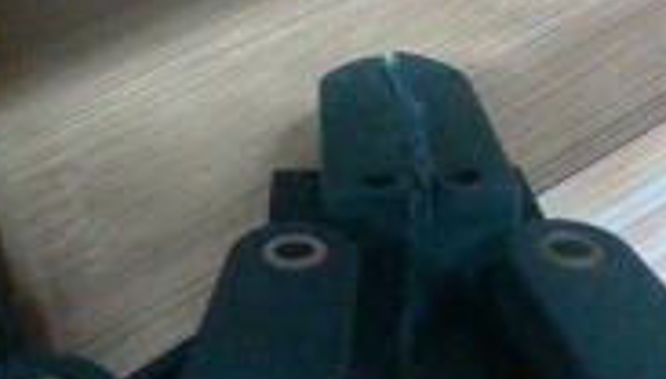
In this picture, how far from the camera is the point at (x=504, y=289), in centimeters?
7.3 centimeters
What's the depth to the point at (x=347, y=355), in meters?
0.061 meters
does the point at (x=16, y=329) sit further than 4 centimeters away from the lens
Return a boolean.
true
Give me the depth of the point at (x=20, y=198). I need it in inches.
4.7 inches
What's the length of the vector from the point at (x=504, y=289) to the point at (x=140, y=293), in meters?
0.058 meters
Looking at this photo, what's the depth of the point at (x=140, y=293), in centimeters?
11.3 centimeters
